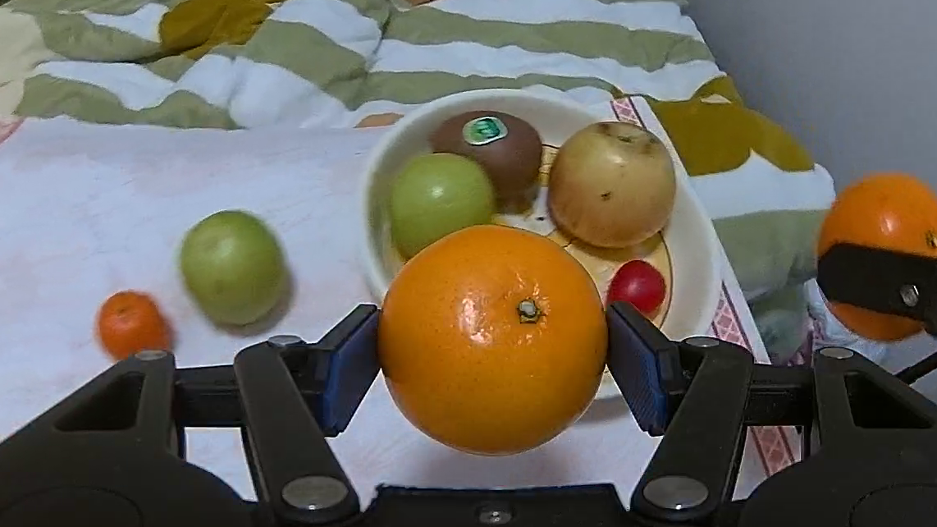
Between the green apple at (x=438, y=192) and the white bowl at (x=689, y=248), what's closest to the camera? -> the green apple
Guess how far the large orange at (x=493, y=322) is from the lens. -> approximately 12.8 cm
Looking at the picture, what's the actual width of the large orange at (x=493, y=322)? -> approximately 5.2 cm
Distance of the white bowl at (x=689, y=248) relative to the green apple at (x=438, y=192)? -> approximately 15.4 cm
